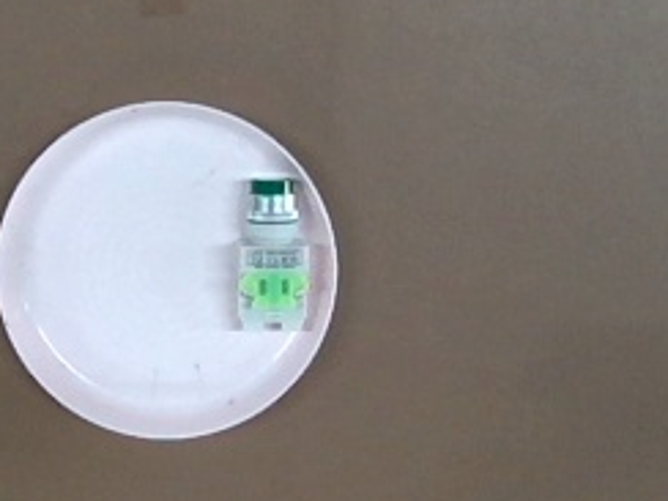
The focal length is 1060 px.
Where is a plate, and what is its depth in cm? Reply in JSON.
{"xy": [124, 305], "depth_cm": 59.1}
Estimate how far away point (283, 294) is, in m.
0.57
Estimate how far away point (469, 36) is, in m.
0.57
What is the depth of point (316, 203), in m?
0.57
